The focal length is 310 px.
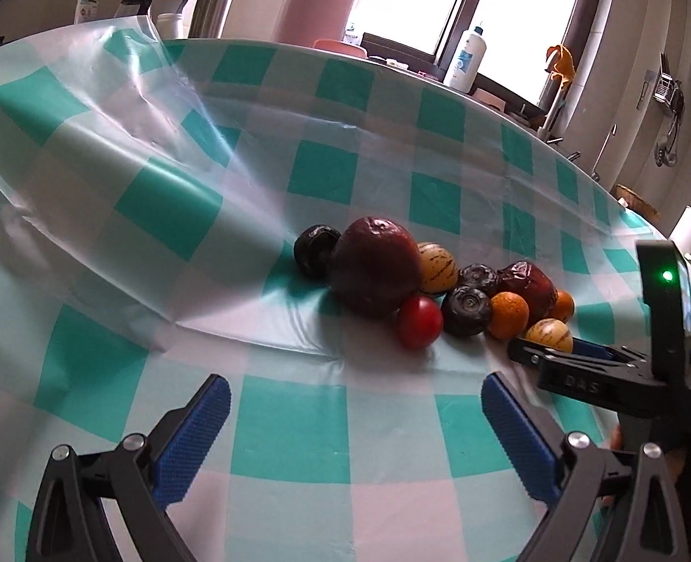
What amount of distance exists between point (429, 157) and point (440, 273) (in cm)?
14.1

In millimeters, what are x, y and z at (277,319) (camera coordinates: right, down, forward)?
(-43, 24, 191)

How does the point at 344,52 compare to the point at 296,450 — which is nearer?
the point at 296,450

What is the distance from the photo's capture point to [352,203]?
267 millimetres

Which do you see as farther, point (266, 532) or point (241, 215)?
point (241, 215)

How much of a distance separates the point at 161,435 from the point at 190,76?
0.33 meters

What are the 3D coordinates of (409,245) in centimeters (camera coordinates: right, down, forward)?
(3.9, -2.2, 18.6)

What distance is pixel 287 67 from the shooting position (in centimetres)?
26.2

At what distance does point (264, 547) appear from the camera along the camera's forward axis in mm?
88

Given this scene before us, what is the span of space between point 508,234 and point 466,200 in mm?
64

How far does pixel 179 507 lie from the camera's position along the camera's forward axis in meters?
0.09

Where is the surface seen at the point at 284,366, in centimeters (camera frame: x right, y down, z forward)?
(-3.4, 4.8, 16.6)

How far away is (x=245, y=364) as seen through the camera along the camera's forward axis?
0.16 metres

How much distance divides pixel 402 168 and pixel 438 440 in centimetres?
24.2

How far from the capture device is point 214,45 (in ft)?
0.80

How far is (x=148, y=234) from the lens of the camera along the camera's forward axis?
5.58 inches

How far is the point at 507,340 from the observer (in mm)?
226

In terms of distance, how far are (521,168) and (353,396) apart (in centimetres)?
33.9

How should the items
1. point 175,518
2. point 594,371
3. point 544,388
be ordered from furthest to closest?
point 544,388 > point 594,371 > point 175,518

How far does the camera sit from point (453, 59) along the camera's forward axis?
0.76 metres

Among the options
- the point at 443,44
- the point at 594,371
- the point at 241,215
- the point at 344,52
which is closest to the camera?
the point at 594,371

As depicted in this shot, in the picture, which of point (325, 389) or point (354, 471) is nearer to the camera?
point (354, 471)

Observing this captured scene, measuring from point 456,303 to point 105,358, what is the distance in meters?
0.24
